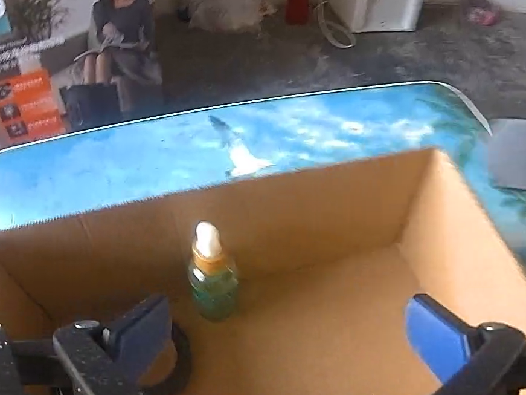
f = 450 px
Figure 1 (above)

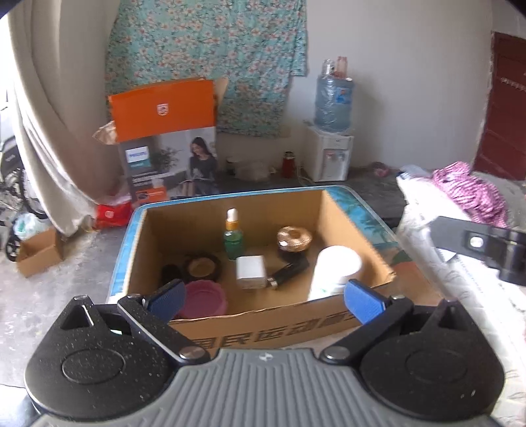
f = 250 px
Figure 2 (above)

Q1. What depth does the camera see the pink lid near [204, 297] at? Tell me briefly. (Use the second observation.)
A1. I'd estimate 14.4 inches.

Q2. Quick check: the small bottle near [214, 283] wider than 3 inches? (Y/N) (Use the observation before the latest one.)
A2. N

